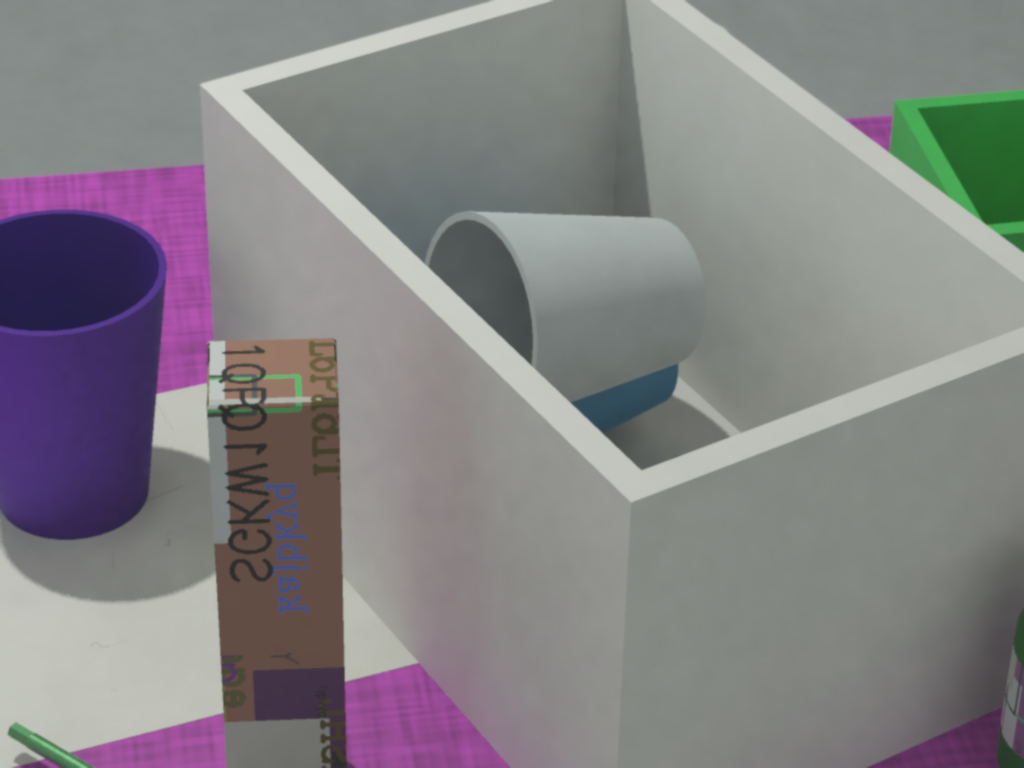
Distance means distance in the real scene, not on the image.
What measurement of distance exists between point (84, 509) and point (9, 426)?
0.164 ft

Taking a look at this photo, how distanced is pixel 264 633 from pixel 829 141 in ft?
0.97

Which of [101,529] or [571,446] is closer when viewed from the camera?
[571,446]

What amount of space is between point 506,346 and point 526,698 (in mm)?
134

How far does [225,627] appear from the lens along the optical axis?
3.229 feet

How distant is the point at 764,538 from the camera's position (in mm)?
972

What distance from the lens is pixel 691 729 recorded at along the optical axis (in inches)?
39.56

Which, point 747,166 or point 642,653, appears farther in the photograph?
point 747,166

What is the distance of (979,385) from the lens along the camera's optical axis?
99.1cm

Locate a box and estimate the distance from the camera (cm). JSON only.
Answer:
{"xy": [278, 550], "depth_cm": 96.6}

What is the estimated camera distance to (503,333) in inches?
45.06

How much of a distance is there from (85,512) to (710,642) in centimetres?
29.8

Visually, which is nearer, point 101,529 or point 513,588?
point 513,588

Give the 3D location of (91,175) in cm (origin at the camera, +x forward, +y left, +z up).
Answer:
(139.3, 20.0, 9.9)

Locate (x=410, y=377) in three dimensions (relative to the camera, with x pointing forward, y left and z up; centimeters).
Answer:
(104.3, 3.6, 0.2)

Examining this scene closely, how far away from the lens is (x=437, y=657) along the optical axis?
1099 millimetres

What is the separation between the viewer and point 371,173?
1.18 metres

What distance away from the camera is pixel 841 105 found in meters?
2.98
